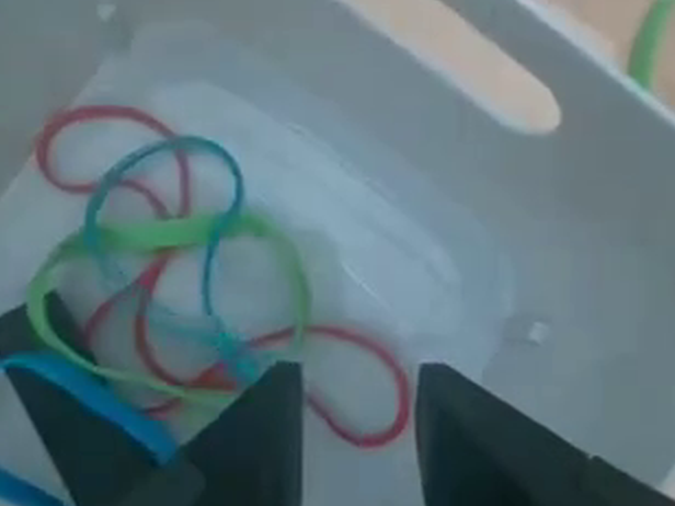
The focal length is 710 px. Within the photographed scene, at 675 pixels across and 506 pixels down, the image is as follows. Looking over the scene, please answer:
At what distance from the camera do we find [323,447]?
173 millimetres

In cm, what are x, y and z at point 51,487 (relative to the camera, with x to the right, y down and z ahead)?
(-6.9, 5.6, 16.3)

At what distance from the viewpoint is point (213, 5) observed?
0.537 ft

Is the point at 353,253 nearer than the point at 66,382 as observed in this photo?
No

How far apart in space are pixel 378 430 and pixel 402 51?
0.296 ft

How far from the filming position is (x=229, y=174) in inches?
6.91

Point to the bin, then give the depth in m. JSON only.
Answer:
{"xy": [619, 399], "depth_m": 0.125}

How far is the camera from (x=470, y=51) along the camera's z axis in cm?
19.0

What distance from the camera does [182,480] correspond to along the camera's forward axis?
6.6 cm

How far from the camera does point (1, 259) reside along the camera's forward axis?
0.17 meters

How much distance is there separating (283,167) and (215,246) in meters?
0.03

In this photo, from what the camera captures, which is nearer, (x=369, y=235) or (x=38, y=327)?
(x=38, y=327)

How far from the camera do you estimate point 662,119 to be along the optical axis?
0.360 feet

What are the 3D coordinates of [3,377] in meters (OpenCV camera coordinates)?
(-0.080, 0.030, 0.163)

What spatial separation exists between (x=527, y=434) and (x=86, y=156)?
0.13 meters

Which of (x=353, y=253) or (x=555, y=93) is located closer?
(x=555, y=93)

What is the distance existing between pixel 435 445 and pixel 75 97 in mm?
126

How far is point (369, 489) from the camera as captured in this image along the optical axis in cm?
17.4
